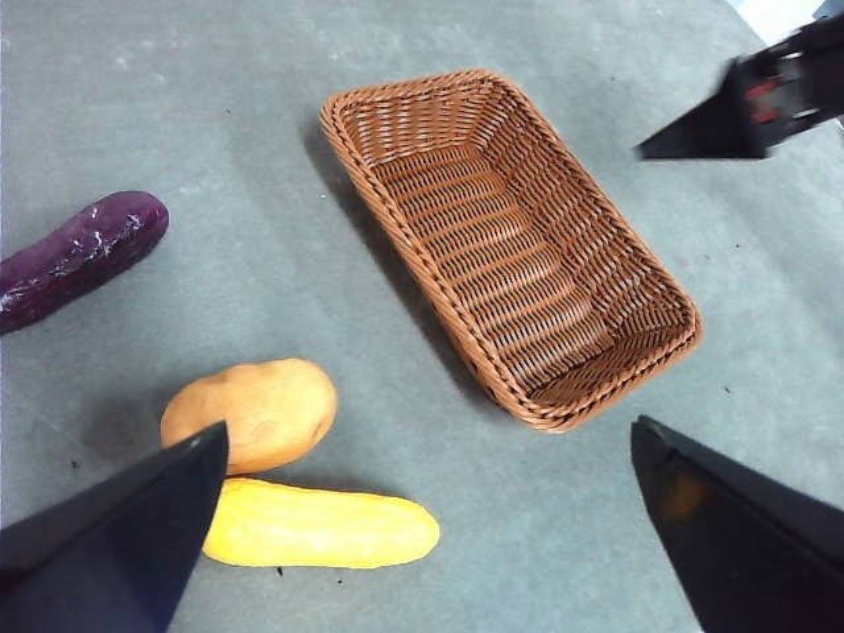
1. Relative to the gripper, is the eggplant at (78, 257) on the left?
Yes.
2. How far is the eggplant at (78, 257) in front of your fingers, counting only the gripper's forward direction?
8.9 in.
